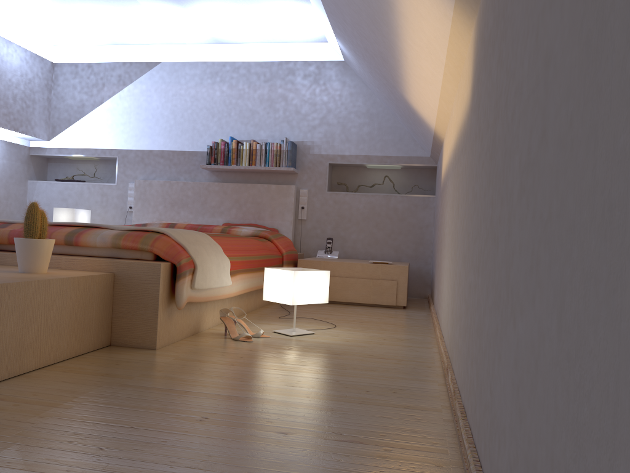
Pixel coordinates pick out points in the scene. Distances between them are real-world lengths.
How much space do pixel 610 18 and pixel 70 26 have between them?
5.66 meters

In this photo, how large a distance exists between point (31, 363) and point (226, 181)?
370 cm

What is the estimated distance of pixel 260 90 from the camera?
5.34 m

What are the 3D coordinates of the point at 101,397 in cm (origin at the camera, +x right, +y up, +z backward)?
(-62, -47, -159)

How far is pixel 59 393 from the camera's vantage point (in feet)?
5.26

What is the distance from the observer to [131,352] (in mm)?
2185

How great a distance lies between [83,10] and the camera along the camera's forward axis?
15.6 ft

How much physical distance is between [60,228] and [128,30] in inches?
132

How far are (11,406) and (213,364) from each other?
2.39ft

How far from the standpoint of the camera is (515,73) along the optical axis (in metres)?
0.95

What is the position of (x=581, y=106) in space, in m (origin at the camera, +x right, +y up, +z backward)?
(0.27, 0.13, -0.54)

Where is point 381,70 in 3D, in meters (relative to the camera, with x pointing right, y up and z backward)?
(0.48, 1.19, -3.93)

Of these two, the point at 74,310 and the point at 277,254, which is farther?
the point at 277,254

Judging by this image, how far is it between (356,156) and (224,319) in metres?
2.88

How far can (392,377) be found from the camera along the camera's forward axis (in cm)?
200

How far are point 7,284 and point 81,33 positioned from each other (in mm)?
4434

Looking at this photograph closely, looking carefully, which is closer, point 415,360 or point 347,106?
point 415,360

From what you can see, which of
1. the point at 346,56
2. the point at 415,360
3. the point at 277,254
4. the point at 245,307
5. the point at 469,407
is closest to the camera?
the point at 469,407

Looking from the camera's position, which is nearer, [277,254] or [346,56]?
[277,254]

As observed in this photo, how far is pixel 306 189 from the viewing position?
5246 mm

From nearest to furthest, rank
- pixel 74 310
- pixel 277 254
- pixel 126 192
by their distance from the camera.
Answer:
1. pixel 74 310
2. pixel 277 254
3. pixel 126 192

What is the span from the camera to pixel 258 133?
17.5 feet

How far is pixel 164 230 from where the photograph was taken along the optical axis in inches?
97.8
